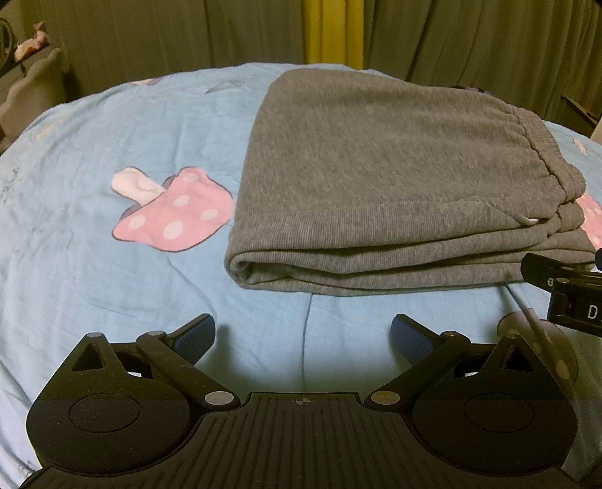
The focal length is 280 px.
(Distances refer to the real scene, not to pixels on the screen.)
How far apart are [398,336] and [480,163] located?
17.5cm

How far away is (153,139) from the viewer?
29.2 centimetres

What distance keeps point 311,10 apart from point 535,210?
1123mm

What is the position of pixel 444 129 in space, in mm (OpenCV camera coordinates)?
(140, -119, 237)

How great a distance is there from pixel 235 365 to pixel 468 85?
4.869 feet

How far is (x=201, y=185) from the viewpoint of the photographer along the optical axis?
0.789 feet

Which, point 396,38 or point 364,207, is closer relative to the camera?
point 364,207

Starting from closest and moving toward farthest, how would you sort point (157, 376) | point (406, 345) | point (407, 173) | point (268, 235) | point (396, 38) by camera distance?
point (157, 376), point (406, 345), point (268, 235), point (407, 173), point (396, 38)

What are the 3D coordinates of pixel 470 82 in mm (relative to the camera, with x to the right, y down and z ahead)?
(807, -805, 1010)

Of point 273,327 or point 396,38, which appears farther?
point 396,38

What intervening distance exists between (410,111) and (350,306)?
0.21 metres

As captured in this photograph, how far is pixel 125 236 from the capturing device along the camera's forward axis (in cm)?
20.2

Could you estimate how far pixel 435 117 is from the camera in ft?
0.79

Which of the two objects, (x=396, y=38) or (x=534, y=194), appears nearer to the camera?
(x=534, y=194)

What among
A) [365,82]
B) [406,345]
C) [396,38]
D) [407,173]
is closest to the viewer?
[406,345]

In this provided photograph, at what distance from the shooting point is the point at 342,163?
0.22m

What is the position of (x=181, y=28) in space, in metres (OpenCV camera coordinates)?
(-0.553, -1.000, 0.893)

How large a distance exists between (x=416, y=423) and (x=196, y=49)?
1434 mm

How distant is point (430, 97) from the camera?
244 millimetres

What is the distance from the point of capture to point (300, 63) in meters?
1.01

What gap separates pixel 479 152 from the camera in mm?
211

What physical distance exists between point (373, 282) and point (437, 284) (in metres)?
0.04

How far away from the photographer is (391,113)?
25.4 centimetres
